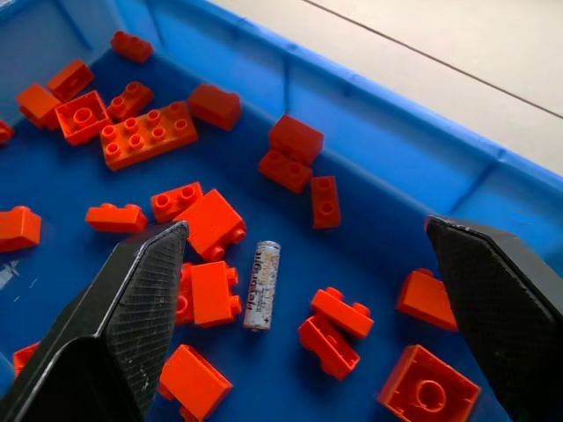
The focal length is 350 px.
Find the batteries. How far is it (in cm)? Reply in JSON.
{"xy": [262, 285], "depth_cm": 17.4}
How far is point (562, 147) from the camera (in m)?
0.212
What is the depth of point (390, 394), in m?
0.146
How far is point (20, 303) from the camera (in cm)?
19.2
